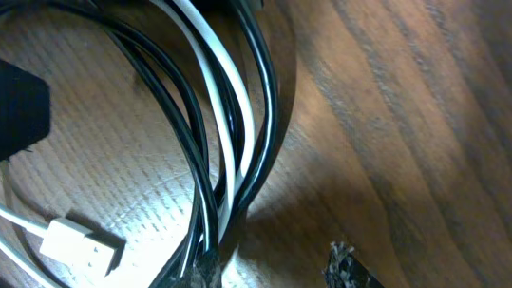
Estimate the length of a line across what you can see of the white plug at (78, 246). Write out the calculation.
Real size ≈ 1.6 cm
Edges: (71, 265), (87, 228)
Size in pixels = √((87 - 71)² + (265 - 228)²) = 40 px
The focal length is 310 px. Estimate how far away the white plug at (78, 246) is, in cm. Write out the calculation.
Depth = focal length · real size / size in pixels = 310 · 1.6 / 40 = 12.4 cm
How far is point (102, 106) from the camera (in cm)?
10.9
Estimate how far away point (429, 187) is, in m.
0.10
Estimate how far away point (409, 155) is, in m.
0.10
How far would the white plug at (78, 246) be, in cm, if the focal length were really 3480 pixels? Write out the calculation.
Depth = focal length · real size / size in pixels = 3480 · 1.6 / 40 = 139.2 cm
